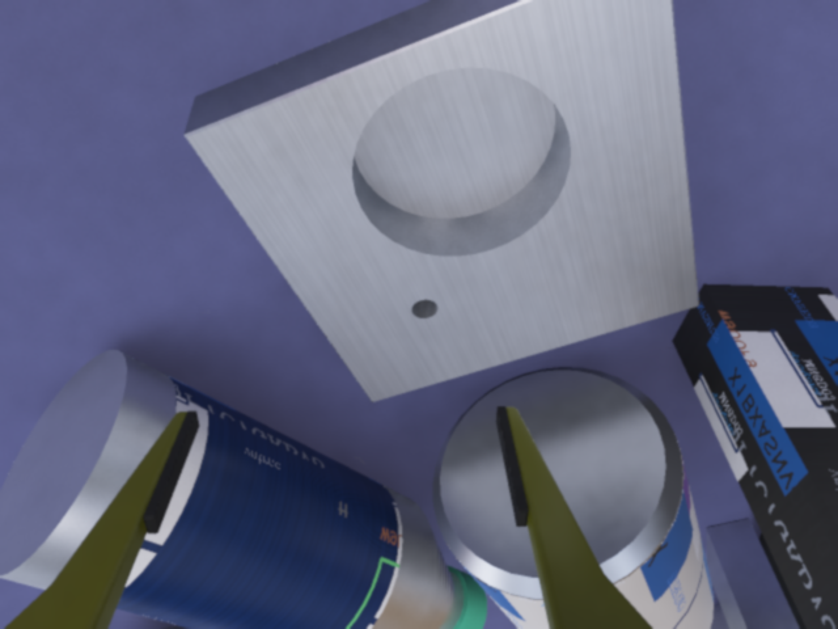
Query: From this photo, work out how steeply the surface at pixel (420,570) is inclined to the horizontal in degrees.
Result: 70°
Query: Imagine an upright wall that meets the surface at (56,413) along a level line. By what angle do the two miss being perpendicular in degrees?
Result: 90°
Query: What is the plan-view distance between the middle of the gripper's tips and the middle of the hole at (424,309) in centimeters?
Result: 2.5 centimeters
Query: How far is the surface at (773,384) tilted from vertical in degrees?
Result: 0°
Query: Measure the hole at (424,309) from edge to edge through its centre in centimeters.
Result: 0.7 centimeters
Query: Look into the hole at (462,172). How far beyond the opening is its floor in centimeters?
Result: 1.5 centimeters
